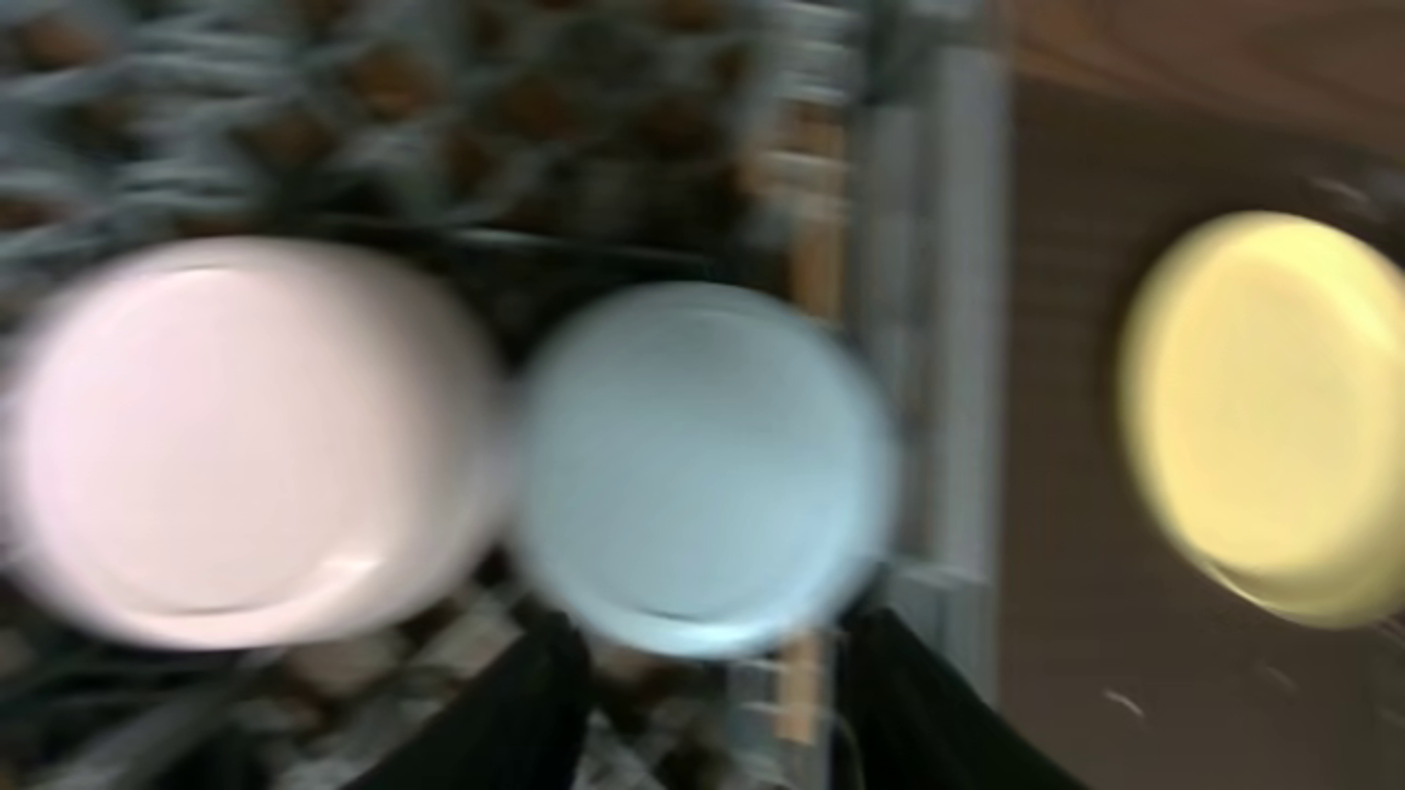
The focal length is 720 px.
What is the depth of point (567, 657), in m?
0.08
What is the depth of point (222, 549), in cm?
16.4
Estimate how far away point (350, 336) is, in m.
0.17
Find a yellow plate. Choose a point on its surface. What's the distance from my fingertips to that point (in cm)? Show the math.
Where the fingertips would meet: at (701, 648), depth ≈ 9.5 cm
Yellow plate: at (1261, 376), depth ≈ 34.9 cm
Forward = object depth - fingertip depth = 34.9 - 9.5 = 25.4 cm
Right of the fingertips ≈ 27.5 cm
Down from the fingertips ≈ -4.4 cm
Total distance = √(forward² + right² + down²) = √(25.4² + 27.5² + (-4.4)²) = 37.7 cm
